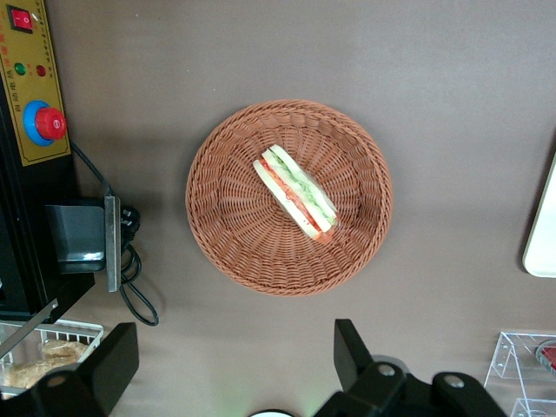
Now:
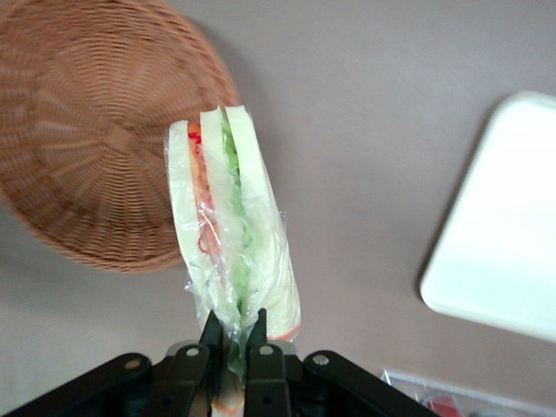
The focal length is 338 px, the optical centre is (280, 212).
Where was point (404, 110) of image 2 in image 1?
[494, 136]
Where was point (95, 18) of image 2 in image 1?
[271, 122]
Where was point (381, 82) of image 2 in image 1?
[475, 120]
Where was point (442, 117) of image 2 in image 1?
[524, 135]
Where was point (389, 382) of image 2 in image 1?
[508, 339]
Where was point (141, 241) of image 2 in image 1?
[310, 270]
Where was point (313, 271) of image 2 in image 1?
[437, 265]
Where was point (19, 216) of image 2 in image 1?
[227, 270]
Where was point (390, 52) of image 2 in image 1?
[479, 99]
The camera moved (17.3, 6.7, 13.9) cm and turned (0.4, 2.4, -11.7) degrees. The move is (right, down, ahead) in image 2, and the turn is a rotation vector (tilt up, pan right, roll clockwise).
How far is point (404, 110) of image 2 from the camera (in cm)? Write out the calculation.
In image 1: (494, 136)
Lens distortion: small
Without the rotation = (494, 136) rotated by (-0.4, -2.4, 11.7) degrees = (485, 183)
Shift in x = 485 - 404 = 81 px
Pixels from centre = 485 - 280 = 205 px
Depth = (focal length * move right - pixels from centre * move ahead) / shift = (338 * 17.3 - 205 * 13.9) / 81 = (5847.4 - 2849.5) / 81 = 2997.9 / 81 = 37.0 cm
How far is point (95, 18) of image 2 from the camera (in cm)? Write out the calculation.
In image 1: (271, 122)
Lens distortion: small
Without the rotation = (271, 122) rotated by (-0.4, -2.4, 11.7) degrees = (275, 123)
Shift in x = 275 - 95 = 180 px
Pixels from centre = 275 - 280 = -5 px
Depth = (focal length * move right - pixels from centre * move ahead) / shift = (338 * 17.3 - (-5) * 13.9) / 180 = (5847.4 - (-69.5)) / 180 = 5916.9 / 180 = 32.9 cm
